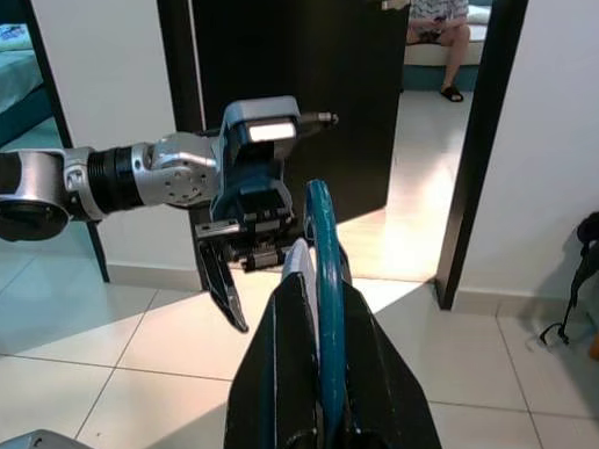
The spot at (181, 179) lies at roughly 38.9 cm from the camera.
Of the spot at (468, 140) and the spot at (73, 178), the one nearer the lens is the spot at (73, 178).
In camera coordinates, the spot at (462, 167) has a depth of 123.3 cm.
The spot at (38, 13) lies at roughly 106.9 cm from the camera.
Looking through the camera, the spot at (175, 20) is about 107.3 cm away.
